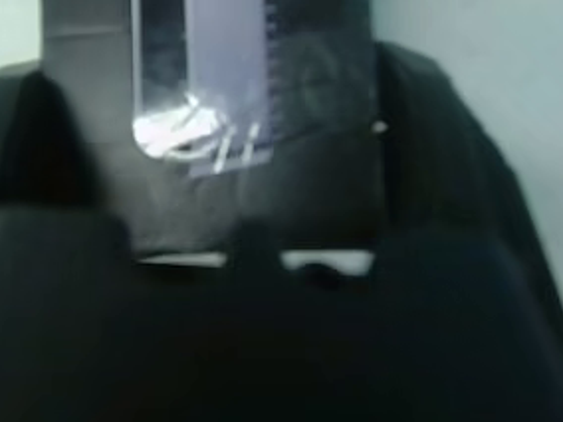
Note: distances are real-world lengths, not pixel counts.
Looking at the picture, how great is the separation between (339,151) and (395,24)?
0.212 feet

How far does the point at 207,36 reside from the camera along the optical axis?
9.6cm

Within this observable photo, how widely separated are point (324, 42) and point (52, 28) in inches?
1.88

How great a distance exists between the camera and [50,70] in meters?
0.096

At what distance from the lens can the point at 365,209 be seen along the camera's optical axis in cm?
9.7

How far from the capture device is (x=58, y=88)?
0.316ft

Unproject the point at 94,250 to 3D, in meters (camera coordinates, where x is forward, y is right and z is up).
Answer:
(0.055, -0.018, -0.004)

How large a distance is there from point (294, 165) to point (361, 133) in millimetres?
12

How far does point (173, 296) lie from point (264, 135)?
48 mm

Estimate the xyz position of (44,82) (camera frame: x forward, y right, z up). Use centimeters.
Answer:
(9.6, -4.1, 2.2)

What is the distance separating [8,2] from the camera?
0.132 meters

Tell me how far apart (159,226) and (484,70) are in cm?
9.8

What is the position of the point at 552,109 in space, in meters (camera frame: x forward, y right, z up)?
(0.155, 0.068, 0.026)

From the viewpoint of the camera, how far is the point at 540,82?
153 millimetres

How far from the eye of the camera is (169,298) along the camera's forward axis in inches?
2.08

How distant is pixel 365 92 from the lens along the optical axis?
97 mm

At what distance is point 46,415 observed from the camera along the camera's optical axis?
45 millimetres
